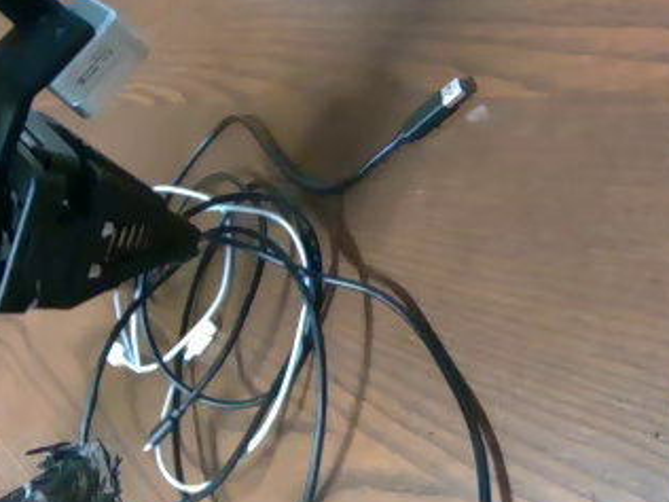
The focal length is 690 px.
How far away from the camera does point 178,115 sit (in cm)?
58.3

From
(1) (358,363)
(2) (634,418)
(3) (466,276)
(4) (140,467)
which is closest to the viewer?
(2) (634,418)

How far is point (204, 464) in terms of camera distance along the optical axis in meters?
0.409

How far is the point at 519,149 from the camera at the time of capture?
0.312 metres

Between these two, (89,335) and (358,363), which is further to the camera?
(89,335)

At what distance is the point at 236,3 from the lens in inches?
22.45

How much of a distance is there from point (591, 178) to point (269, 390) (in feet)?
0.669

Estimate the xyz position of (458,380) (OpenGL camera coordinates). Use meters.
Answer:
(0.054, -0.056, -0.296)

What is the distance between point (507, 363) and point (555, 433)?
3.6 centimetres

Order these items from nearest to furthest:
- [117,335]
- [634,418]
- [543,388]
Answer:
[634,418] < [543,388] < [117,335]

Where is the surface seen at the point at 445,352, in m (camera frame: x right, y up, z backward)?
(0.050, -0.046, -0.305)

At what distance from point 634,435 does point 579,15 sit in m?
0.190

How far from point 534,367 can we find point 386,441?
82mm

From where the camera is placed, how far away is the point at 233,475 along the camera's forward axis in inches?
15.22

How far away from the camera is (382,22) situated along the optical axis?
0.419 meters

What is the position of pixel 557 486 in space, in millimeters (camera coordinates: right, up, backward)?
(83, -88, -248)

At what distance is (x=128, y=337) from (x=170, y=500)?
5.60 inches

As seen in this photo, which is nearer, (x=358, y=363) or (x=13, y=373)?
(x=358, y=363)

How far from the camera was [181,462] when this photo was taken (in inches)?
16.82

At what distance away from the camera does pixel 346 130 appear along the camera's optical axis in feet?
1.346

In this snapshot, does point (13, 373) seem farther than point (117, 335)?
Yes

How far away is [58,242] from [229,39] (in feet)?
1.033

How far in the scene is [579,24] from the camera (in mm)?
309
